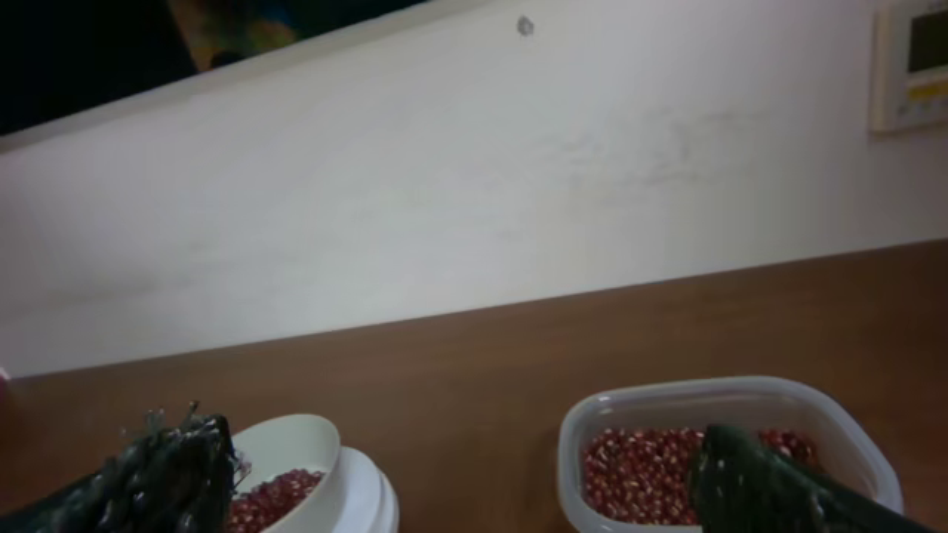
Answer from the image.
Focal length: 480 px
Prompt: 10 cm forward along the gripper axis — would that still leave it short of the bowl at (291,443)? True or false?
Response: True.

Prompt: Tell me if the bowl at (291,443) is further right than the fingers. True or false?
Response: False.

